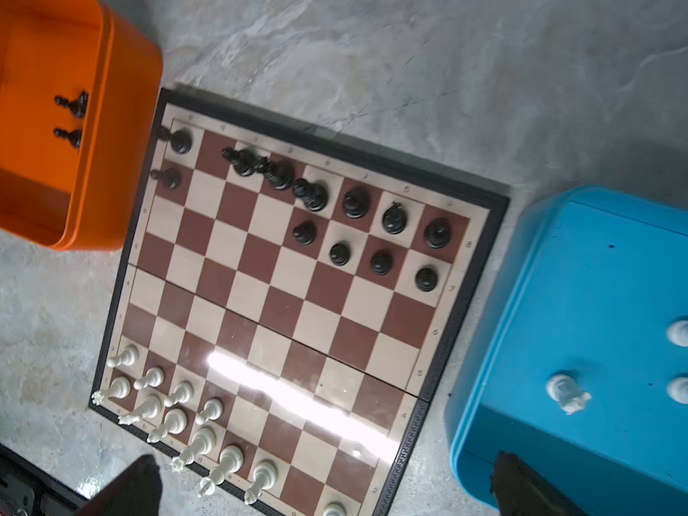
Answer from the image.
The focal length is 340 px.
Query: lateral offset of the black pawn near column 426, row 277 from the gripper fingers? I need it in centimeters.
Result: Right: 7.3cm
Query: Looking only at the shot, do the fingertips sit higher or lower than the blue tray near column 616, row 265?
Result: Lower
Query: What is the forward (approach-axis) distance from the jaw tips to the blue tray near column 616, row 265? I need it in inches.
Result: 5.6in
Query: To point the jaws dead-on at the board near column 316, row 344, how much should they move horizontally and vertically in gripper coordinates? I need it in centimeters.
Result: Left: 0.3cm, down: 7.3cm
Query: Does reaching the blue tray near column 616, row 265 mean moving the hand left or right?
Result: Right
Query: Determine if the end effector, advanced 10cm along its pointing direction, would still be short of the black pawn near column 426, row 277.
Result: Yep
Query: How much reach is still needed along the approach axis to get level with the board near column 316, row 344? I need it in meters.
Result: 0.154m
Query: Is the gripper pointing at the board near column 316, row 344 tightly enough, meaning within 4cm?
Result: Nope
